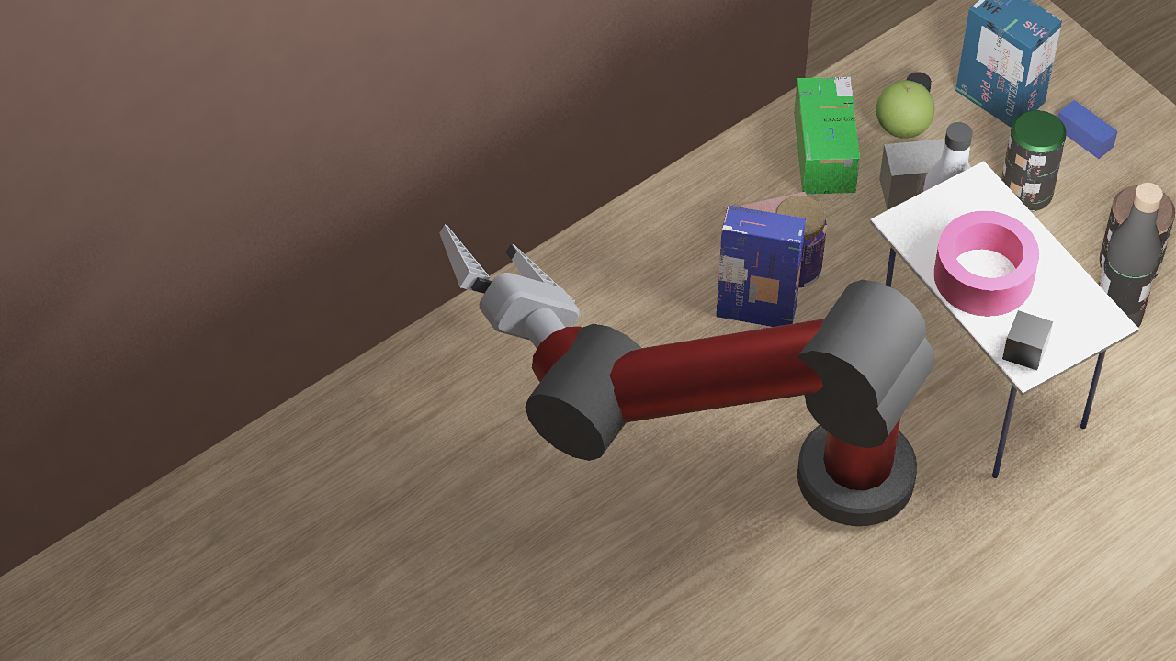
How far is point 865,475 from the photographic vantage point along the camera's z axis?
3.118m

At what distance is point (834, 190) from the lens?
3.436 m

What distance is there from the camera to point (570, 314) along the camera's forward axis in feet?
10.417

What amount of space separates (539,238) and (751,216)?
36.83 inches

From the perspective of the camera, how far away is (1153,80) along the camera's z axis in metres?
4.413

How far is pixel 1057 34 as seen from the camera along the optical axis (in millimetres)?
3421

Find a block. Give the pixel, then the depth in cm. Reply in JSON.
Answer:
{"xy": [1088, 129], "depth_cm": 346.2}

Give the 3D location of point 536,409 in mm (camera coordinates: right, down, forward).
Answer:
(-57, 87, 3046)

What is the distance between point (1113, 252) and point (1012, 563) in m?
0.384

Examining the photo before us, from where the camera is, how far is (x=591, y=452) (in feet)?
9.994

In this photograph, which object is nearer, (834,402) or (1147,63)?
(834,402)

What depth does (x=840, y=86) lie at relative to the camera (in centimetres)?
345.4

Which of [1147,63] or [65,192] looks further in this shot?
[1147,63]

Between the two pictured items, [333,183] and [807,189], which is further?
[333,183]

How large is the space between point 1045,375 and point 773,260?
14.52 inches

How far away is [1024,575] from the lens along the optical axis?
3.120 meters

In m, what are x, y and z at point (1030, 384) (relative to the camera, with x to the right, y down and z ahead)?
(0.477, 0.058, 3.011)

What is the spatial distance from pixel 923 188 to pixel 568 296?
19.64 inches
